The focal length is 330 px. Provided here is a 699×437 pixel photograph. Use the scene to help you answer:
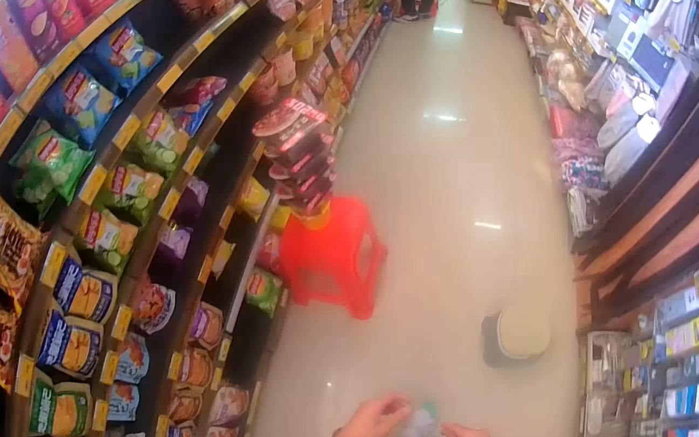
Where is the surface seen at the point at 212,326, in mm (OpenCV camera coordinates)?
(-497, 371, 1064)

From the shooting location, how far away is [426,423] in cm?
116.2

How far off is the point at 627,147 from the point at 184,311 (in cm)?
180.9

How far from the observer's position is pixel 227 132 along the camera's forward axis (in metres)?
1.306

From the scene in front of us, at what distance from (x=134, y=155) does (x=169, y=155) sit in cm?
10.4

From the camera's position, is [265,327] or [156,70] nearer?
[156,70]

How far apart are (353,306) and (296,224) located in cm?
45.0

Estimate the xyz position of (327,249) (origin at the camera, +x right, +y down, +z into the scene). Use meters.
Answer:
(-0.086, 0.120, 1.304)

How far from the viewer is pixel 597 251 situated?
1.236 metres

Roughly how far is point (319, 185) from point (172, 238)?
51.8cm

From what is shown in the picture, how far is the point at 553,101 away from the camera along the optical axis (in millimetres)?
1930

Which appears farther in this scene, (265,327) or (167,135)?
(265,327)

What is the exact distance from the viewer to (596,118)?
68.68 inches

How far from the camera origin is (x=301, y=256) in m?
1.334

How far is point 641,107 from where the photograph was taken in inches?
38.78

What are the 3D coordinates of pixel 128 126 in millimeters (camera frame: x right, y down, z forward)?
(-523, -225, 635)

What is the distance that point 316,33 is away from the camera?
5.113 ft

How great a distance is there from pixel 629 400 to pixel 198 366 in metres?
1.648

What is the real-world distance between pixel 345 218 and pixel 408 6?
3.011 m

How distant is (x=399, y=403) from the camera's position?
48.5 cm
